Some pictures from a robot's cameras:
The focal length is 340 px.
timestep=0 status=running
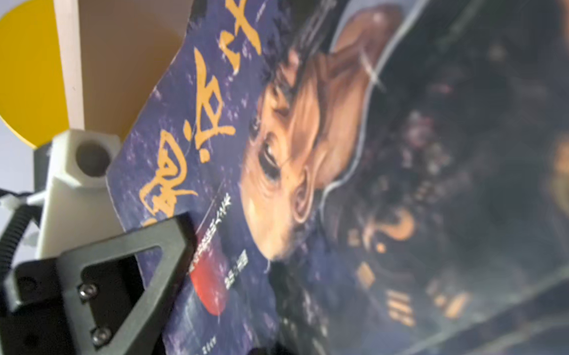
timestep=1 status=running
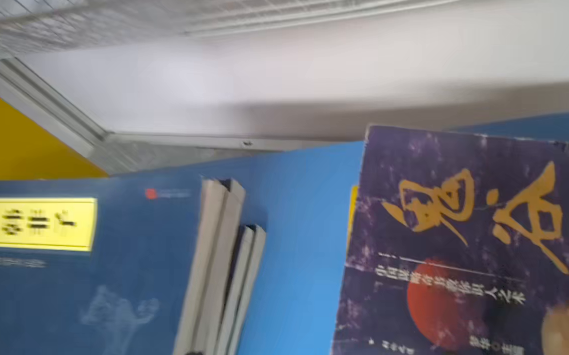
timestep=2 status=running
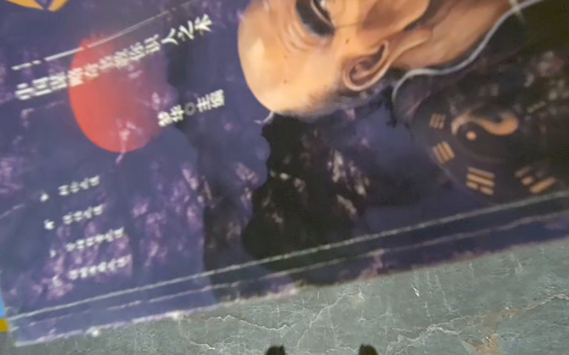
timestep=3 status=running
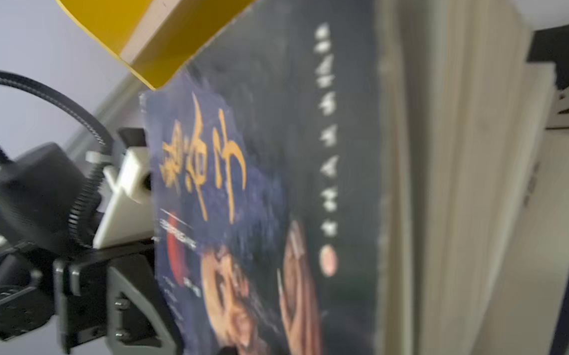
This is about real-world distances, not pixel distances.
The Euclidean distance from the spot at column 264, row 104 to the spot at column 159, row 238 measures 15.8 centimetres.
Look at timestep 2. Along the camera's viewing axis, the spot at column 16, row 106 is 11.6 centimetres out.
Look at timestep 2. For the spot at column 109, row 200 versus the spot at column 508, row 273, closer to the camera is the spot at column 109, row 200.
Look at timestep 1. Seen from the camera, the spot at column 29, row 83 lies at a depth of 63.2 centimetres.
